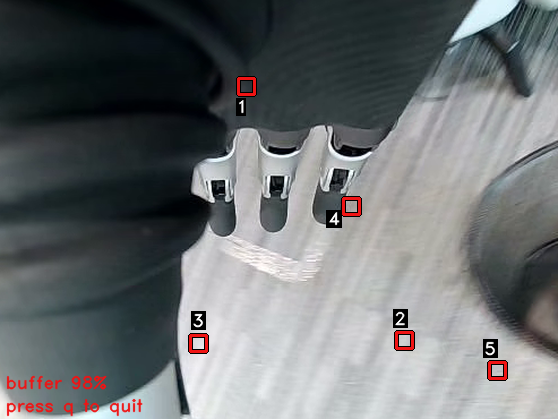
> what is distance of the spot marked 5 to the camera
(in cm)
48.0 centimeters
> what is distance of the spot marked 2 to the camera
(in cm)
56.3 centimeters
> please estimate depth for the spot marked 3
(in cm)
84.5 centimeters
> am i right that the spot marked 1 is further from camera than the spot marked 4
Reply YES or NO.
NO
